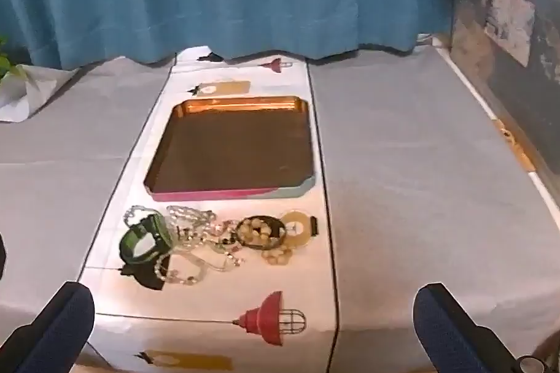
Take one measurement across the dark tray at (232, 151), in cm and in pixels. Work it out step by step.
True size ≈ 25.9 cm
Edge pixels: (155, 151), (312, 145)
Size in pixels = √((312 − 155)² + (151 − 145)²) = 157 px
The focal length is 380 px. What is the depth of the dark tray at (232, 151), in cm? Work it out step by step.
Depth = focal length × true size ÷ size in pixels = 380 × 25.9 ÷ 157 = 62.7 cm
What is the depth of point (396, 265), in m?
0.414
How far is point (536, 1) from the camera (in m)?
0.396
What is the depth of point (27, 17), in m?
0.763
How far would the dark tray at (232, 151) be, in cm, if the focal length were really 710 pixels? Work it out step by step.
Depth = focal length × true size ÷ size in pixels = 710 × 25.9 ÷ 157 = 117.1 cm
